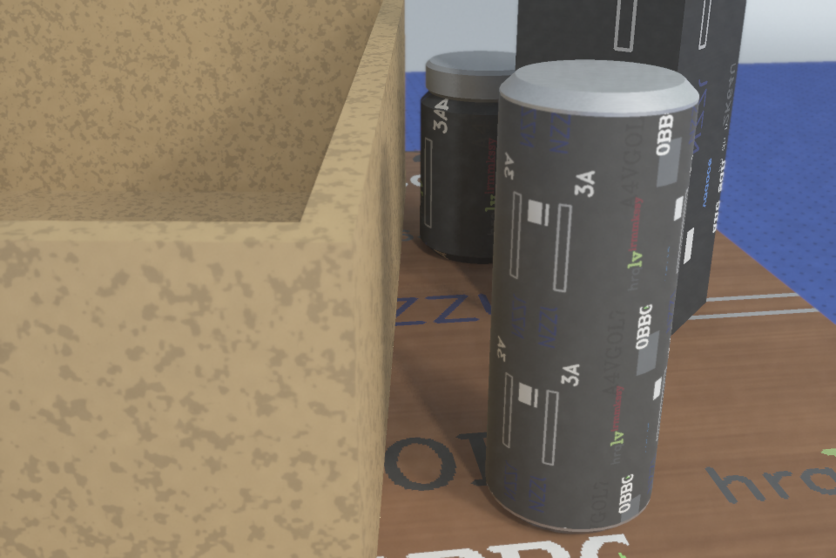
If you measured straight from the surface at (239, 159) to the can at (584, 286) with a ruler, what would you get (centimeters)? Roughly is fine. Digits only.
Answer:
37
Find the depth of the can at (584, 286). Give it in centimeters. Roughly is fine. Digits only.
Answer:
25
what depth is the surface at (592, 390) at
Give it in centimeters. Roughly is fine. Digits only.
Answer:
26
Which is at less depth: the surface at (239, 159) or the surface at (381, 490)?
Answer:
surface at (381, 490)
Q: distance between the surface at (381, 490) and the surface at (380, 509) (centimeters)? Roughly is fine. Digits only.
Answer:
1
